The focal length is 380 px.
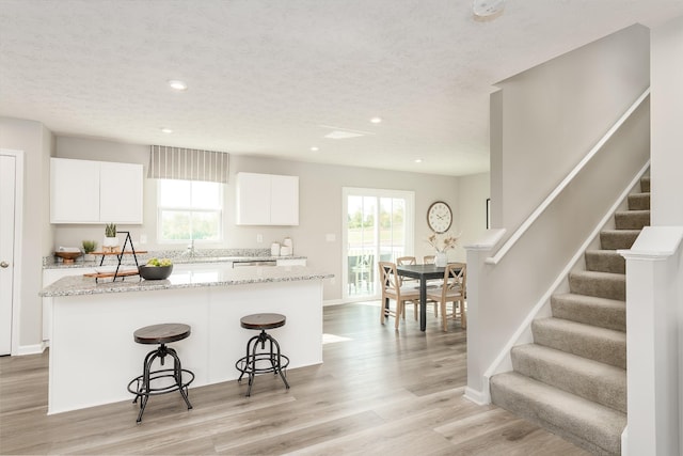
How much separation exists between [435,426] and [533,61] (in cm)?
258

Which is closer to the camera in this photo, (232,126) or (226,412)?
(226,412)

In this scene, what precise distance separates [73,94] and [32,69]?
49 cm

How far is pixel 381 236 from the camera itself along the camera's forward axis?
727 centimetres

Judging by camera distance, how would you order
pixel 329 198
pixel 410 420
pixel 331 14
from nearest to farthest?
pixel 331 14 → pixel 410 420 → pixel 329 198

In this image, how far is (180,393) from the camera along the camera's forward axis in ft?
9.45

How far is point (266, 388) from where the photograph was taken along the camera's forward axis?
10.4 ft

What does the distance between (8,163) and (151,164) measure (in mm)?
1527

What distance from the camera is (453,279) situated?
5188mm

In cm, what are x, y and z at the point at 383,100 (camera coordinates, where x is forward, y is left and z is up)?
(346, -38, 116)

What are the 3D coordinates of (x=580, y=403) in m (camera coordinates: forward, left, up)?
(2.45, -1.54, -1.13)

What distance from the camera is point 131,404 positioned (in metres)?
2.89

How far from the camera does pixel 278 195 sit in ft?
19.4

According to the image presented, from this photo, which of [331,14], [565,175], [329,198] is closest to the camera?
[331,14]

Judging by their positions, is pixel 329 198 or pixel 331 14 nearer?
pixel 331 14

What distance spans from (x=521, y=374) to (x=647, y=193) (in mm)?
2303

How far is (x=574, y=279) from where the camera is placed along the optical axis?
10.7ft

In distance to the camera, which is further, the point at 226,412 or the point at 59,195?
the point at 59,195

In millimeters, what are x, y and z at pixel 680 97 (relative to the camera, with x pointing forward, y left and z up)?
(2084, -1858, 714)

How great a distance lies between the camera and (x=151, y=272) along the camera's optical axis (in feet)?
10.2

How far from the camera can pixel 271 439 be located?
7.86 feet

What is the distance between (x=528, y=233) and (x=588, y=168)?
1.01 metres

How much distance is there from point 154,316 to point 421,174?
19.1ft
